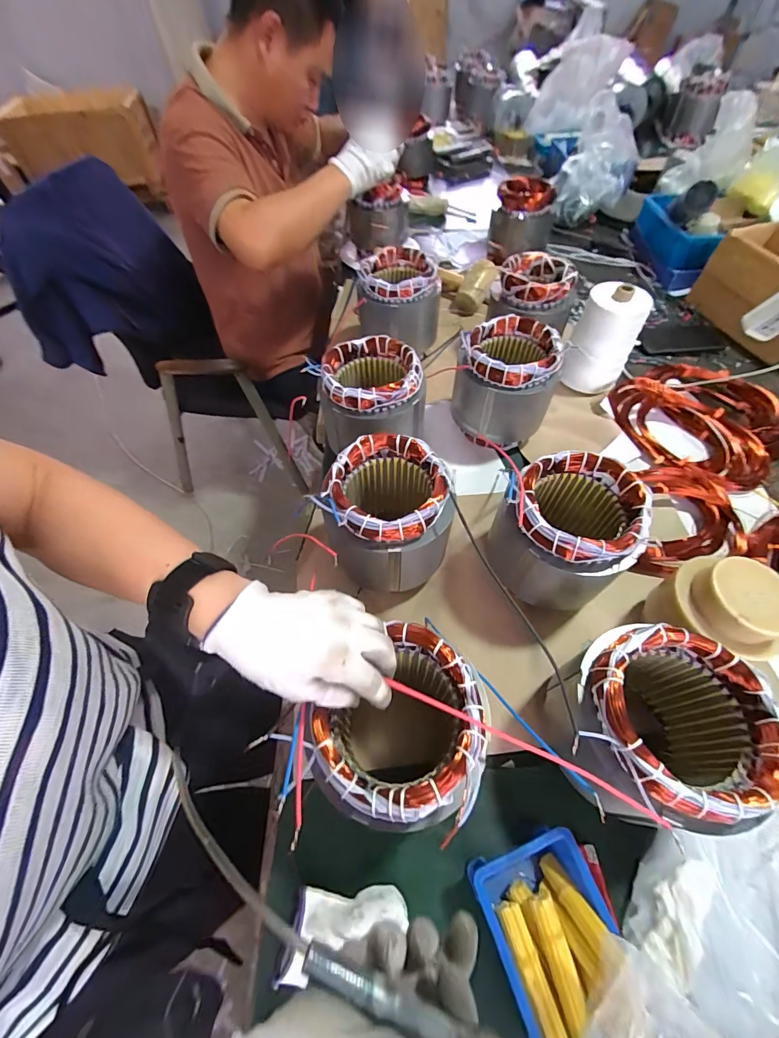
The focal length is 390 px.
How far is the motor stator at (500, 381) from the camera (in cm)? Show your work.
Edge pixels: (508, 314), (508, 449)
Real span ≈ 21.7 cm
Span in pixels = 449 - 314 = 135 px
Distance from the camera = focal length * real span / span in pixels = 390 * 21.7 / 135 = 62.7 cm
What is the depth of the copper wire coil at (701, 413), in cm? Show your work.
Edge pixels: (607, 394), (778, 453)
Real span ≈ 31.8 cm
Span in pixels = sqrt((778 - 607)^2 + (453 - 394)^2) = 181 px
Distance from the camera = focal length * real span / span in pixels = 390 * 31.8 / 181 = 68.5 cm
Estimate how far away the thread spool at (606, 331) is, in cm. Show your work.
Edge pixels: (629, 284), (579, 394)
Real span ≈ 21.6 cm
Span in pixels = sqrt((629 - 579)^2 + (394 - 284)^2) = 121 px
Distance from the camera = focal length * real span / span in pixels = 390 * 21.6 / 121 = 69.6 cm
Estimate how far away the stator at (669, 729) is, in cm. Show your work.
Edge pixels: (568, 741), (778, 741)
Real span ≈ 19.5 cm
Span in pixels = 778 - 568 = 210 px
Distance from the camera = focal length * real span / span in pixels = 390 * 19.5 / 210 = 36.2 cm
